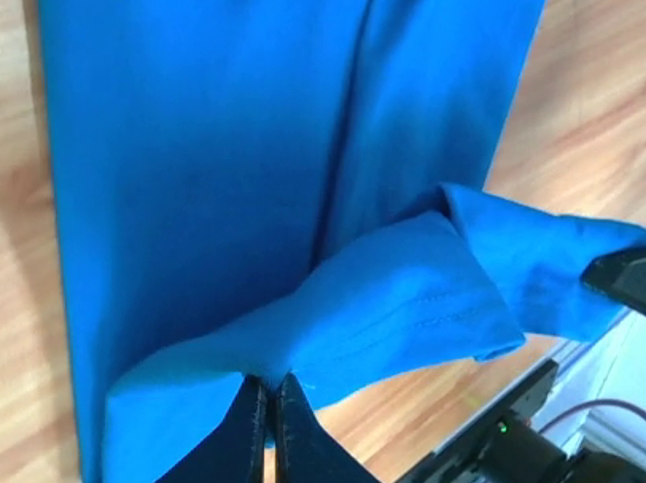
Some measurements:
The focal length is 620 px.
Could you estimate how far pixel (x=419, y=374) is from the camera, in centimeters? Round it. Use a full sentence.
Pixel (x=419, y=374) appears at a camera distance of 41 cm.
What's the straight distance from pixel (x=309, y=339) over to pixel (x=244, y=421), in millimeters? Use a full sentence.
Measured point to point, pixel (x=309, y=339) and pixel (x=244, y=421) are 48 mm apart.
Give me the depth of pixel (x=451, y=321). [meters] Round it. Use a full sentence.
Along the camera's viewing axis, pixel (x=451, y=321) is 0.19 m out.
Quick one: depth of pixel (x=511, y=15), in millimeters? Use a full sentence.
Seen from the camera, pixel (x=511, y=15) lies at a depth of 262 mm.
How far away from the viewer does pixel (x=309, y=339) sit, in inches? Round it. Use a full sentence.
From the lens, pixel (x=309, y=339) is about 6 in away.
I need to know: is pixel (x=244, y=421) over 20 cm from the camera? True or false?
False.
